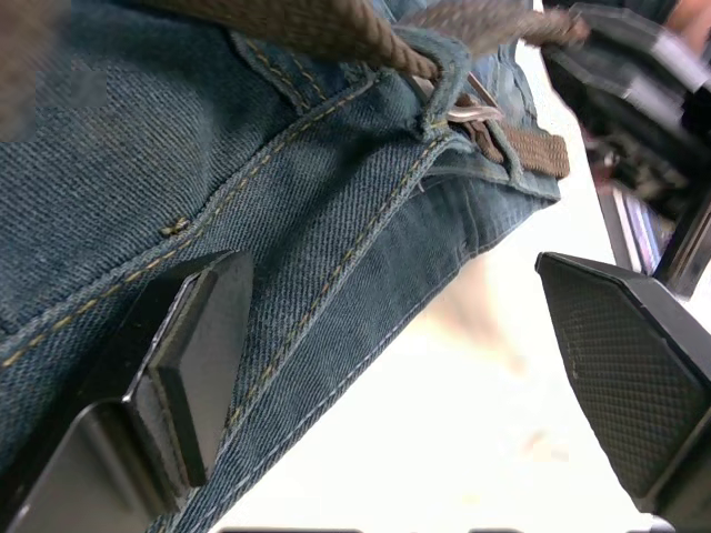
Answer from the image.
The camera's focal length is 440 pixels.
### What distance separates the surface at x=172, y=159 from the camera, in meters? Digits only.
0.086

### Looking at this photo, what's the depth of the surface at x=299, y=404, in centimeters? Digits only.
10.3

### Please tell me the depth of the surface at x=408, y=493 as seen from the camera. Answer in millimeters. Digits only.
131

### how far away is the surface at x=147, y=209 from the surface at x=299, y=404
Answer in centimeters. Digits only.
5.5

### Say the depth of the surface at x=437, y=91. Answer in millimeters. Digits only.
113

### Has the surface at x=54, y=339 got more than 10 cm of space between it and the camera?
no

